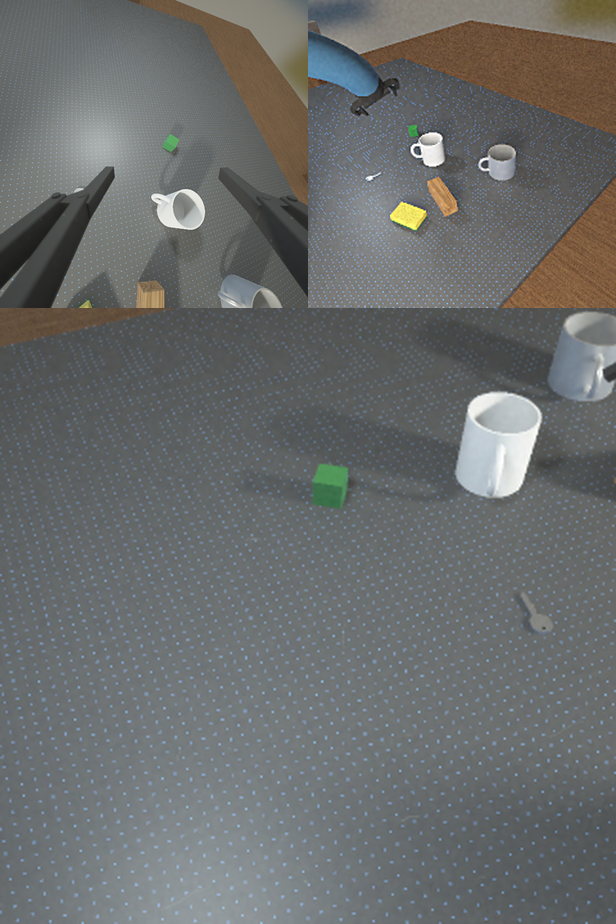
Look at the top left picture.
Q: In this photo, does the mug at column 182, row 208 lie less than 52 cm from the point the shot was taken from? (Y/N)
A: Y.
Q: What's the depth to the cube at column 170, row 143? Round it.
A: 44 cm.
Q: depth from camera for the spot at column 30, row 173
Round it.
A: 32 cm.
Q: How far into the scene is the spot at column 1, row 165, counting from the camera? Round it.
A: 31 cm.
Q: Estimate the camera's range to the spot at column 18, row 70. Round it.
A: 41 cm.
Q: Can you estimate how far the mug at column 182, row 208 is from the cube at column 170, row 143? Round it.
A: 20 cm.
